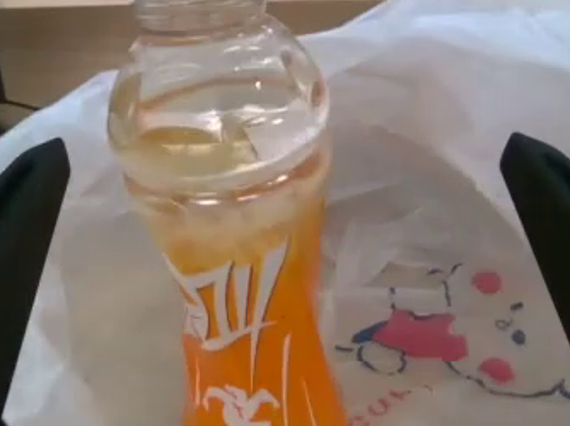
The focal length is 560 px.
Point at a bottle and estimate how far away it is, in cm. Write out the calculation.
Location: (219, 92)
Endpoints: (122, 169), (330, 158)
Span in the image = √((330 − 122)² + (169 − 158)²) = 208 px
Real span ≈ 6.0 cm
Depth = focal length × real span ÷ span in the image = 560 × 6.0 ÷ 208 = 16.2 cm
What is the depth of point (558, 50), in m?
0.199
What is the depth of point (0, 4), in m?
0.380
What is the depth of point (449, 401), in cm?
26.3
